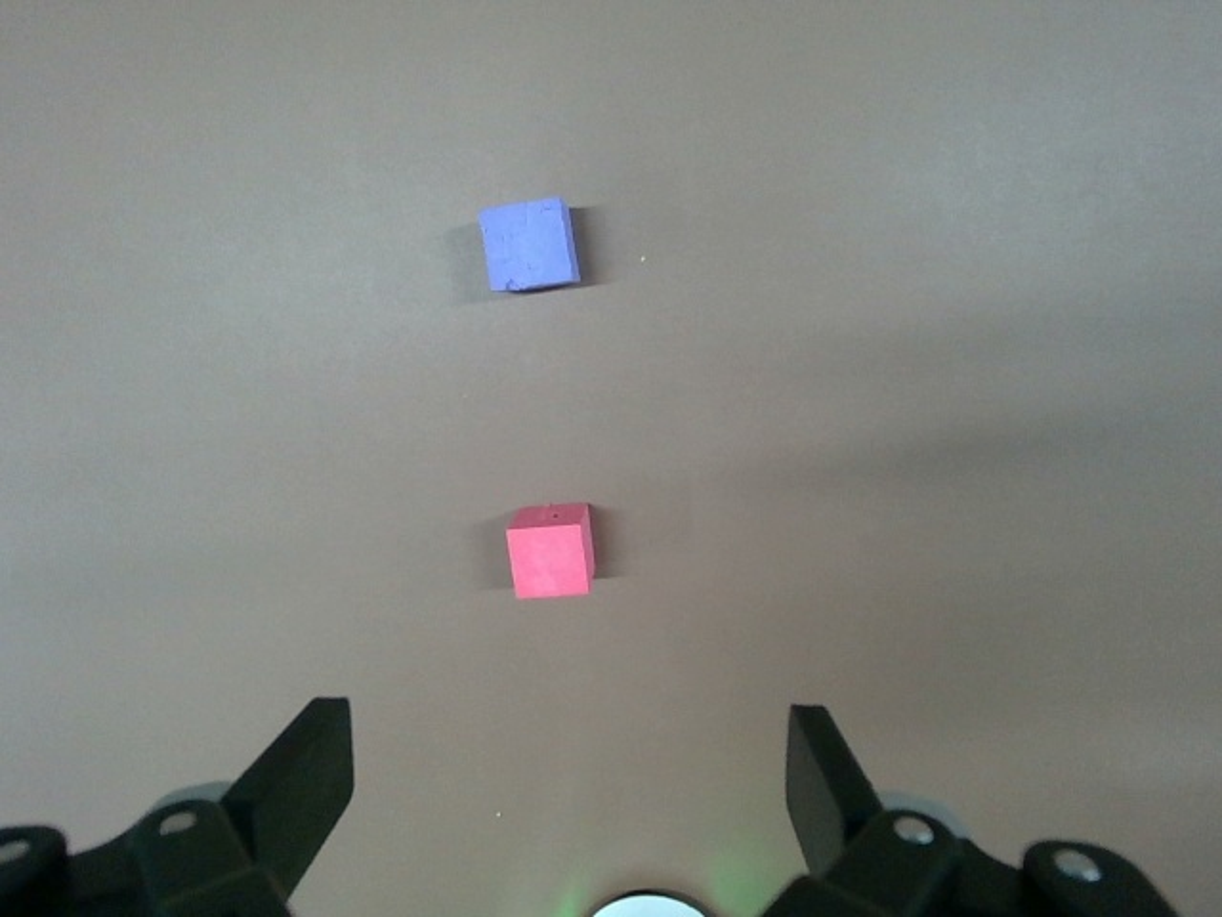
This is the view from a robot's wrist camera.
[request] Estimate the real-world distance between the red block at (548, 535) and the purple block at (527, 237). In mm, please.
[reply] 225 millimetres
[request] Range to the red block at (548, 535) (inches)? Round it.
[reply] 23 inches
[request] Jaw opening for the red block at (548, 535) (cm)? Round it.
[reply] 6 centimetres
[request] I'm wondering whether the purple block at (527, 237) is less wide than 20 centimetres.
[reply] yes
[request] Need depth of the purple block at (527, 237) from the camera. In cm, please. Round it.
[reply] 53 centimetres
